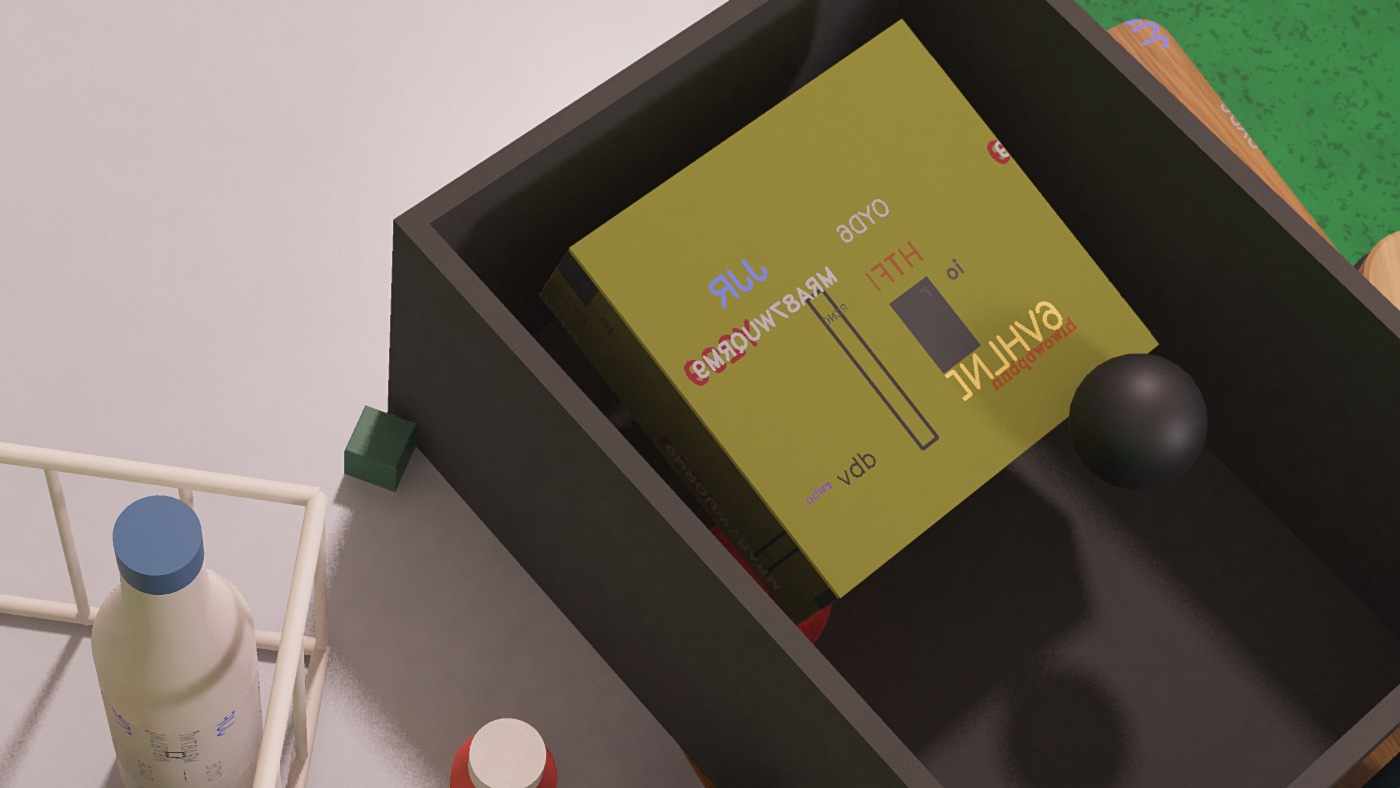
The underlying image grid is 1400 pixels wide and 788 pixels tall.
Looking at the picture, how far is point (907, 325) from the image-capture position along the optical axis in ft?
3.475

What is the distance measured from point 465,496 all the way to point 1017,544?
0.824 feet

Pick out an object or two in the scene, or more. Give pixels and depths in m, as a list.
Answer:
- bottle (176, 657): 0.925 m
- box (843, 319): 1.052 m

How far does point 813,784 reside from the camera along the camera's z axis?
1.008m

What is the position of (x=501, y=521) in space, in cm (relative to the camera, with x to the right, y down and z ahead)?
(-8.7, 5.6, 112.5)

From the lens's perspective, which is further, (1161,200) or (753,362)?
(1161,200)

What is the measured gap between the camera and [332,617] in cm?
111.7

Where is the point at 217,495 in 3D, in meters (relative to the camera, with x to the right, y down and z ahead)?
(-0.213, 0.045, 1.137)

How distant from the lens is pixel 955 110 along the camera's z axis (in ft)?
3.587

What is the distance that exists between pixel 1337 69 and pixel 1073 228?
3.196 ft

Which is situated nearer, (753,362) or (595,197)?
(753,362)

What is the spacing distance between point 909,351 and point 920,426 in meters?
0.032

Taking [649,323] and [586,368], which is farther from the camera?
[586,368]

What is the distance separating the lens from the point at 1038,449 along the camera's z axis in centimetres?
119.4

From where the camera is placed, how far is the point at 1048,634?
115.1 centimetres

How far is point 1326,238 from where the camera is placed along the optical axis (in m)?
1.272

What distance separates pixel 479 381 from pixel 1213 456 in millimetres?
368

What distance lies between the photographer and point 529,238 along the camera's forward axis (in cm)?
110.0
